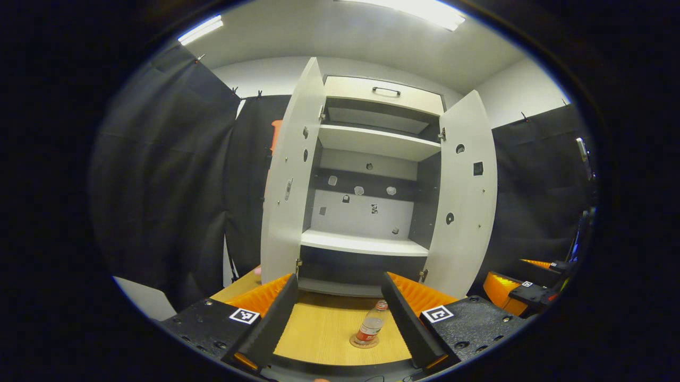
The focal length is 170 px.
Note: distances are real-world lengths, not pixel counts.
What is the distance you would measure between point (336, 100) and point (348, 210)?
22.22 inches

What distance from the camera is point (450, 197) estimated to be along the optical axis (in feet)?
1.493

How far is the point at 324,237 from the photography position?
0.622 m

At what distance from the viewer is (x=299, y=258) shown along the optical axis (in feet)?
1.691

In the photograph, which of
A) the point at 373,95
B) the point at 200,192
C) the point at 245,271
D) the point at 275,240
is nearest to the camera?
the point at 275,240

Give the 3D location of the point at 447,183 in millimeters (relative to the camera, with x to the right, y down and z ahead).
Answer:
(361, -38, 486)

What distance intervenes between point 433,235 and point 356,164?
1.671 ft

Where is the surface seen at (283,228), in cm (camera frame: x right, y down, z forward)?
(-12.3, 8.9, 35.2)

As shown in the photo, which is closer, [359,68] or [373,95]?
[373,95]

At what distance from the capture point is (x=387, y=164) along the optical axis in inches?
31.99

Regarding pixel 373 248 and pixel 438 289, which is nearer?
pixel 438 289

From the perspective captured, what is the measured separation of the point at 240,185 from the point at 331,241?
2.405 ft

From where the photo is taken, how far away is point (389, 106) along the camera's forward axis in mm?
585

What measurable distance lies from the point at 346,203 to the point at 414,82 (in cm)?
139.5

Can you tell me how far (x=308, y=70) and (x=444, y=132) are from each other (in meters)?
0.522

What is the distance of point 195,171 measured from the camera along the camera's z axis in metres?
0.649

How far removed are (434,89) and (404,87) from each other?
99.8 cm

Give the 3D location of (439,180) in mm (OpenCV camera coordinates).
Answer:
(382, -58, 569)

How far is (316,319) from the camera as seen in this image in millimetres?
434

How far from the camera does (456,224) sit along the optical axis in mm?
395

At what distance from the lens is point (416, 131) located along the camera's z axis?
0.761 metres

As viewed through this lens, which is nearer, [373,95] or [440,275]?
[440,275]

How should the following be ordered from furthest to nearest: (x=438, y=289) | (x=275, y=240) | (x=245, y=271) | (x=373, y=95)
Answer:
(x=245, y=271)
(x=373, y=95)
(x=438, y=289)
(x=275, y=240)
